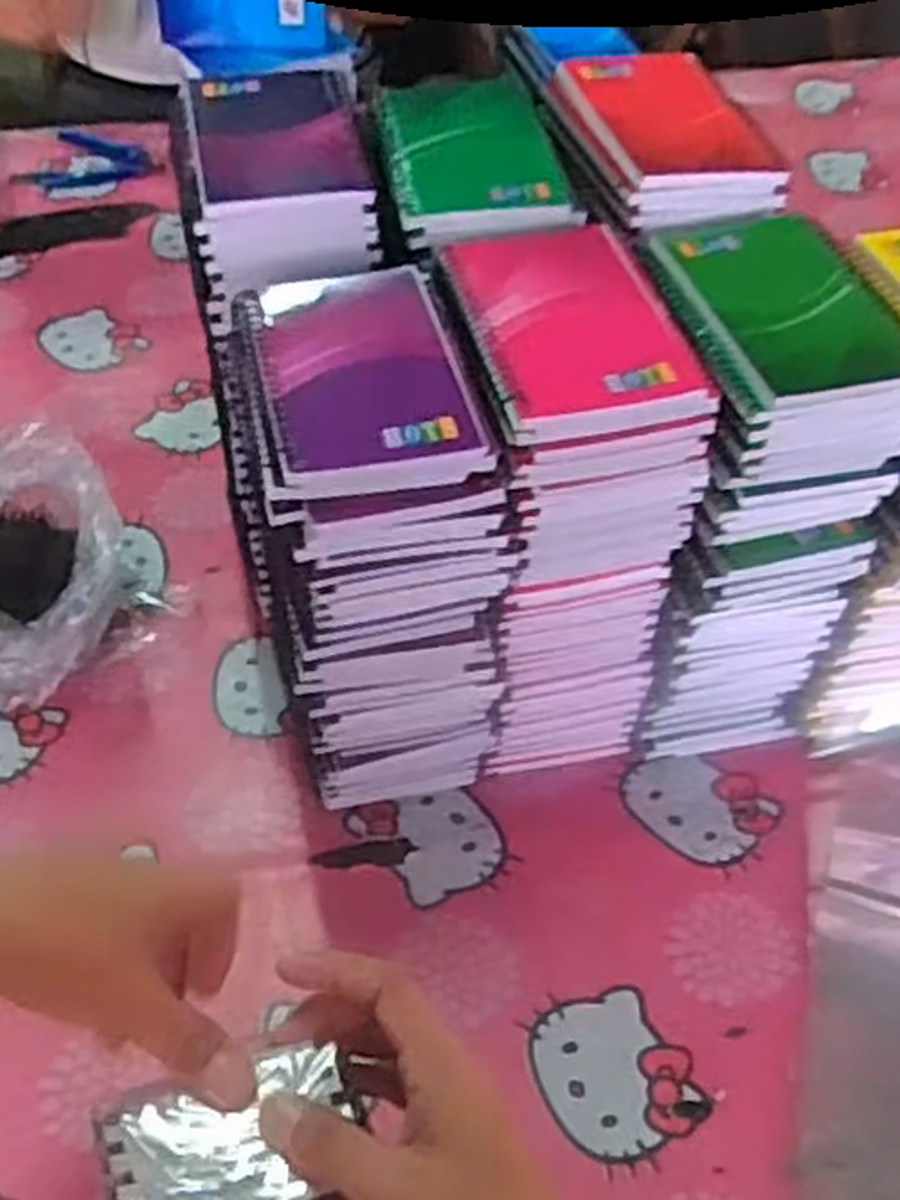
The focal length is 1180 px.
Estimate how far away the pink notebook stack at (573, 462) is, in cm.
62.2
